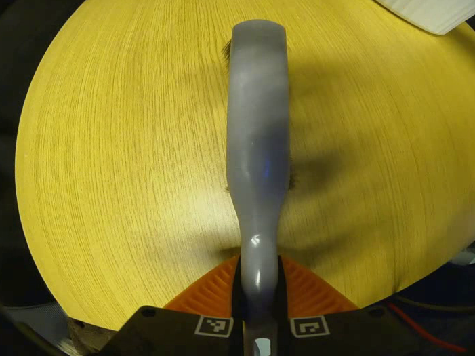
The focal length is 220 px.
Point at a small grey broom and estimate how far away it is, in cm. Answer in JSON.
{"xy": [257, 139], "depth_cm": 10.9}
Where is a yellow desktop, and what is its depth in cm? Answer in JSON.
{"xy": [120, 146], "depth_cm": 14.9}
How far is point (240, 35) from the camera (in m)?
0.108
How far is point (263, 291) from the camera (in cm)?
10.2
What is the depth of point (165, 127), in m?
0.154
